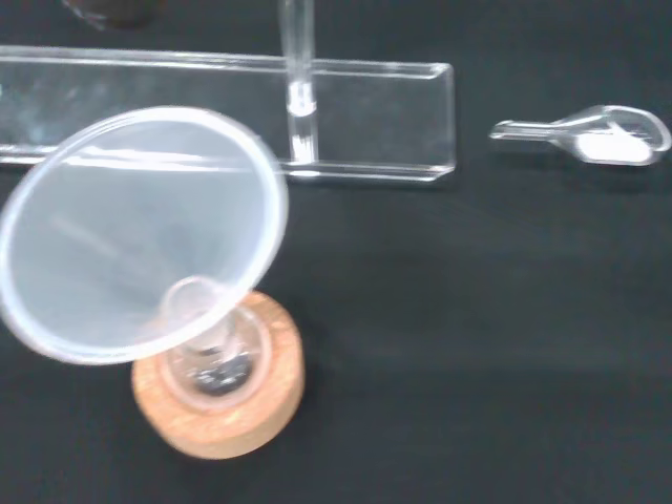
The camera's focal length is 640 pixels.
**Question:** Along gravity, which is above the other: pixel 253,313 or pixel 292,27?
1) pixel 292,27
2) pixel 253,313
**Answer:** 1)

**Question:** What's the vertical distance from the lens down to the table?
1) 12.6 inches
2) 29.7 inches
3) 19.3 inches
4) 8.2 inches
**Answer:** 1)

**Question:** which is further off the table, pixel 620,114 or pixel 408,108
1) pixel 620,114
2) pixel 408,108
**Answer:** 1)

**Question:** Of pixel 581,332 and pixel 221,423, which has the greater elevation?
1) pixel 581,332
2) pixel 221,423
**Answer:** 2)

